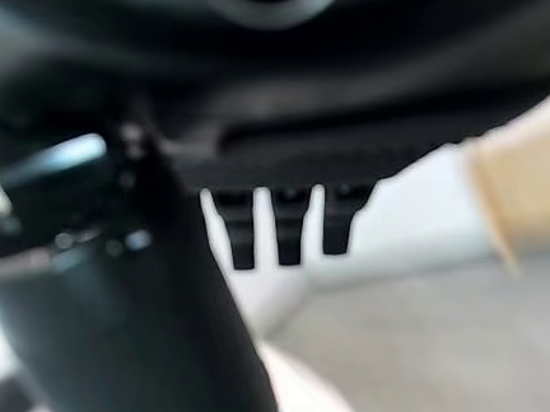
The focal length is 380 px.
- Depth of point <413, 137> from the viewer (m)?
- The depth is 0.063 metres.
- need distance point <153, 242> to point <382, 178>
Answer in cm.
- About 4.8 centimetres, straight-line.
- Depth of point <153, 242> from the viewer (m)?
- 0.057 metres.
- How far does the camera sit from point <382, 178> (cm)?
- Point <382, 178> sits about 8.0 centimetres away.
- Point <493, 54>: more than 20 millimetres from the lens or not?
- Yes.
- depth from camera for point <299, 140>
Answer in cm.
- Point <299, 140> sits about 6.4 centimetres away.
